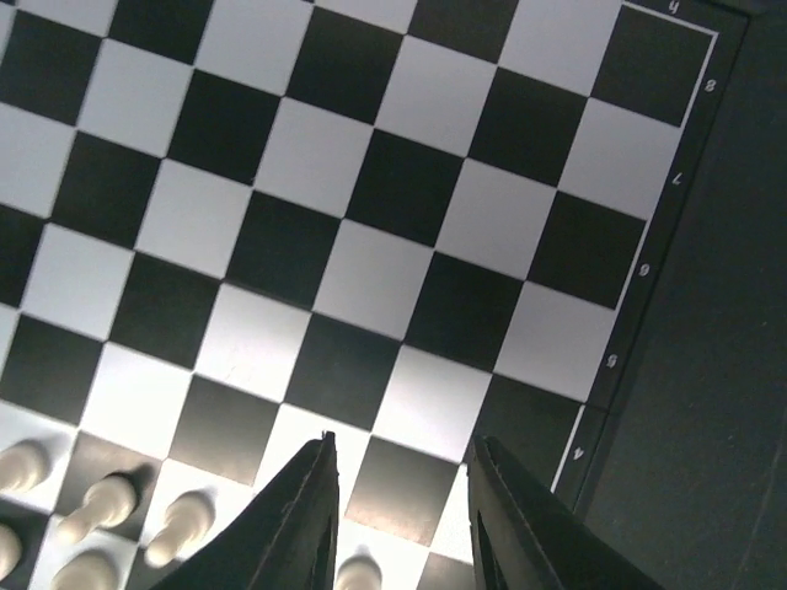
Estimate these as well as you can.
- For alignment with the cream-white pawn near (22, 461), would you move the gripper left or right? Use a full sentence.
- To grasp the cream-white pawn near (22, 461), the jaws have to slide left.
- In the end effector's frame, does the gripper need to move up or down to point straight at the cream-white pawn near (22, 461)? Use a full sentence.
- In the gripper's frame, the vertical direction toward the cream-white pawn near (22, 461) is down.
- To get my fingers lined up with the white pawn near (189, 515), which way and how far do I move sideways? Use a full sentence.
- The horizontal offset in the image from the tool tip to the white pawn near (189, 515) is 69mm left.
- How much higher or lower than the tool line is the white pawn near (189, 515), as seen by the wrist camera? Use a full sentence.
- The vertical component of the white pawn near (189, 515)'s offset from the gripper axis, in the wrist image, is 62mm down.
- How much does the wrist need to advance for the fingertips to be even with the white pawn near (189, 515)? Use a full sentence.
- Looking down the gripper's axis, the fingertips are behind the white pawn near (189, 515) by 38mm.
